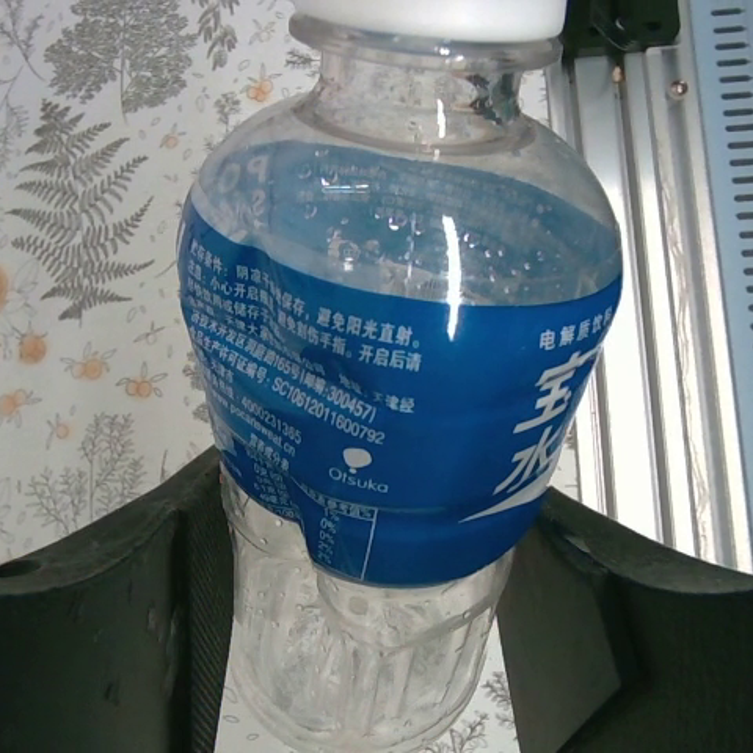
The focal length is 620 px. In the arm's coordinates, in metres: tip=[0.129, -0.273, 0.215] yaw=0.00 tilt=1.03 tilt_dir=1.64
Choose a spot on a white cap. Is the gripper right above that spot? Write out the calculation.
White cap: pixel (480, 30)
Spot straight below the gripper: (363, 455)
Error right in the picture ≈ 0.024 m
Error up in the picture ≈ 0.039 m
Picture right, in the arm's axes = (cos(yaw), sin(yaw)) = (cos(0.00), sin(0.00)) = (1.000, 0.000)
Picture up, in the arm's axes = (-sin(yaw), cos(yaw)) = (0.000, 1.000)
Move = error right × picture right + error up × picture up = 0.024 × (1.000, 0.000) + 0.039 × (0.000, 1.000) = (0.024, 0.039) m
Target = tip + move = (0.129, -0.273) + (0.024, 0.039) = (0.153, -0.234) m
Distance to move = √(0.024² + 0.039²) = 0.046 m
Lined up (within 0.02 m)? 0.046 ≥ 0.02, so no
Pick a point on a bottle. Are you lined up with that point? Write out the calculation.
Bottle: pixel (400, 258)
Spot straight below the gripper: (363, 455)
Error right in the picture ≈ 0.015 m
Error up in the picture ≈ 0.019 m
Picture right, in the arm's axes = (cos(yaw), sin(yaw)) = (cos(0.00), sin(0.00)) = (1.000, 0.000)
Picture up, in the arm's axes = (-sin(yaw), cos(yaw)) = (0.000, 1.000)
Move = error right × picture right + error up × picture up = 0.015 × (1.000, 0.000) + 0.019 × (0.000, 1.000) = (0.015, 0.019) m
Target = tip + move = (0.129, -0.273) + (0.015, 0.019) = (0.144, -0.254) m
Distance to move = √(0.015² + 0.019²) = 0.024 m
Lined up (within 0.02 m)? 0.024 ≥ 0.02, so no
